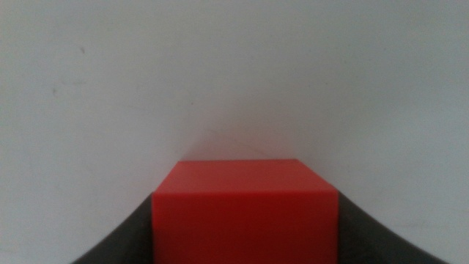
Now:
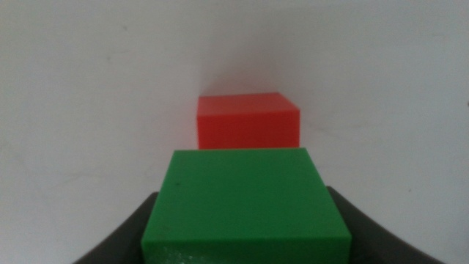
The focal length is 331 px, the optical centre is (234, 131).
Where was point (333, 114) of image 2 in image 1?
[373, 197]
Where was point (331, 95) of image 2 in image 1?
[372, 170]
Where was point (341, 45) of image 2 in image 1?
[393, 100]
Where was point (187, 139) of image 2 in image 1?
hidden
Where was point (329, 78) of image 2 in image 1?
[371, 145]
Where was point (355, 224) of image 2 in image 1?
on the gripper
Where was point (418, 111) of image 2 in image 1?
out of view
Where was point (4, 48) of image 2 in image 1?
out of view
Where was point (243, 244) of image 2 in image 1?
moved
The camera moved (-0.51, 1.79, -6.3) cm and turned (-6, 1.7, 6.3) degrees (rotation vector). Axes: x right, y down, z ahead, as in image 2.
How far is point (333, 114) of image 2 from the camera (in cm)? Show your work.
Same point in image 1: (373, 197)
Lens distortion: small
With the camera's turn undone = (373, 197) rotated by (6, -1.7, -6.3) degrees = (364, 146)
Disparity in y = 146 − 114 = 32 px
Pixels from centre = 146 − 131 = 15 px
Depth = (focal length × move down − pixels from centre × move ahead) / disparity = (331 × 1.79 − 15 × (-6.3)) / 32 = (592.49 − (-94.5)) / 32 = 686.99 / 32 = 21.5 cm
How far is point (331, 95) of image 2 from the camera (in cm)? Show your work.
Same point in image 1: (372, 170)
Lens distortion: small
With the camera's turn undone = (372, 170) rotated by (6, -1.7, -6.3) degrees = (362, 120)
Disparity in x = 362 − 331 = 31 px
Pixels from centre = 362 − 234 = 128 px
Depth = (focal length × move right − pixels from centre × move ahead) / disparity = (331 × (-0.51) − 128 × (-6.3)) / 31 = (-168.81 − (-806.4)) / 31 = 637.59 / 31 = 20.6 cm
